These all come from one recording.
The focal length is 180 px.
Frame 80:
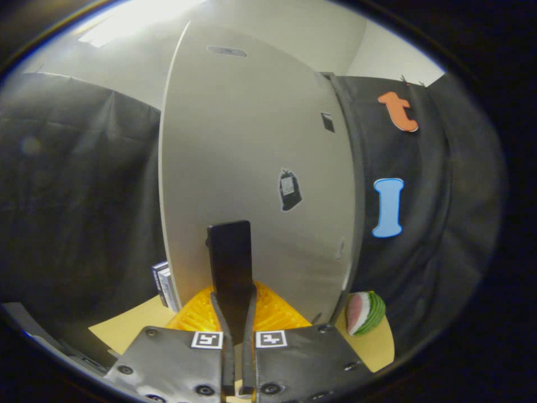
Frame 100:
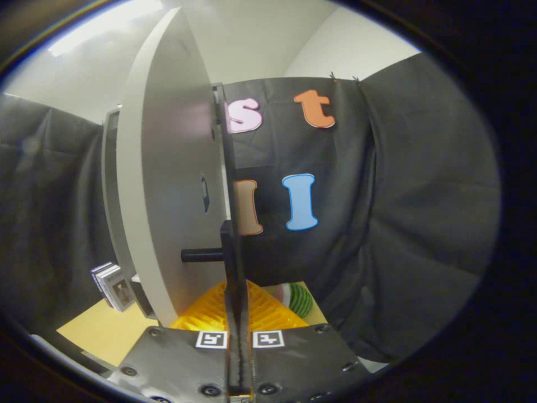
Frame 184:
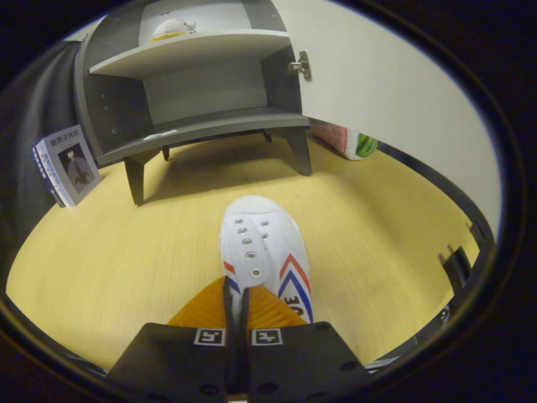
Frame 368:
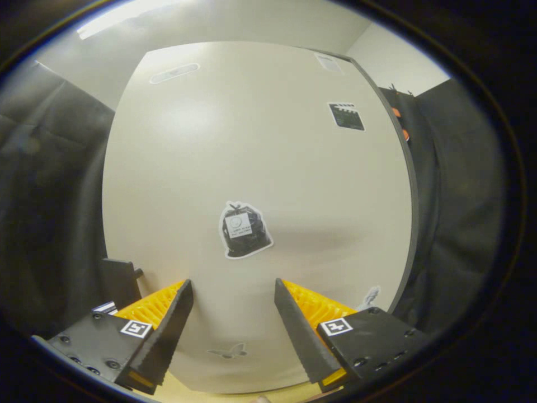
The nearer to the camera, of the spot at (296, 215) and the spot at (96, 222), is the spot at (296, 215).
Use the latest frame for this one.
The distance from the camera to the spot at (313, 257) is 16.5 centimeters.
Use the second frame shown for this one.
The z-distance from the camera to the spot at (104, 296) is 47.0 centimeters.
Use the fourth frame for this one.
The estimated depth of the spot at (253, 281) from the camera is 15.8 centimeters.
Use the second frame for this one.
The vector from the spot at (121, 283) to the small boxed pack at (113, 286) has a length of 5.8 centimeters.
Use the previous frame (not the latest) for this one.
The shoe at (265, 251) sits 15.5 centimeters from the camera.
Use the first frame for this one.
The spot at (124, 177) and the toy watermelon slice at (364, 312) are 123.6 centimeters apart.
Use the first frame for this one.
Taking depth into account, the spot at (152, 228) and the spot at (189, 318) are 94.4 centimeters apart.
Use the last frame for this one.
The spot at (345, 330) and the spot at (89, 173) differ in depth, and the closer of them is the spot at (345, 330).
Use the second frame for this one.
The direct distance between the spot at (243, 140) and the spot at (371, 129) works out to 71.6 centimeters.
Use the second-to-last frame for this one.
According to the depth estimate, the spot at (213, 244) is 22.0 centimeters from the camera.
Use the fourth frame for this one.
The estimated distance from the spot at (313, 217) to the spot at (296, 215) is 1.7 centimeters.
